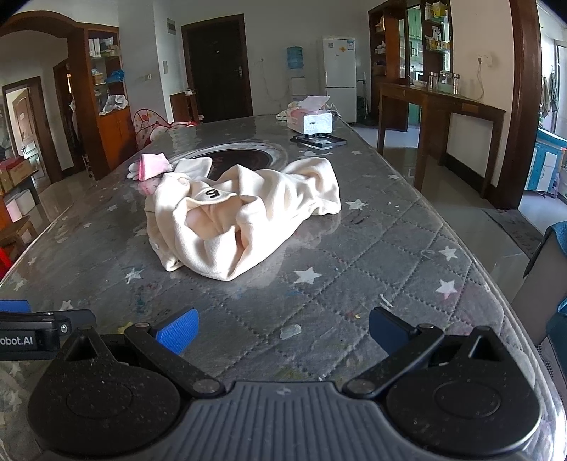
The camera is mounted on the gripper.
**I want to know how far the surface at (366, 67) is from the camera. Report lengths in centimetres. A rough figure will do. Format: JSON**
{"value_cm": 344}

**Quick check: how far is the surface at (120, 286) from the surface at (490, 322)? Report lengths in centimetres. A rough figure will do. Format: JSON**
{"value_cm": 36}

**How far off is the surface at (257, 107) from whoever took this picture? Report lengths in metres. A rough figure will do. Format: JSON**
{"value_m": 3.98}

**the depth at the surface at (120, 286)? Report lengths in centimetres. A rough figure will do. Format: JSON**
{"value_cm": 23}

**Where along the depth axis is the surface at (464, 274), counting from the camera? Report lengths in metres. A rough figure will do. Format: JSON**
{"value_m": 0.22}

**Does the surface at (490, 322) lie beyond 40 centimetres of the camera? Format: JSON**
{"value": false}

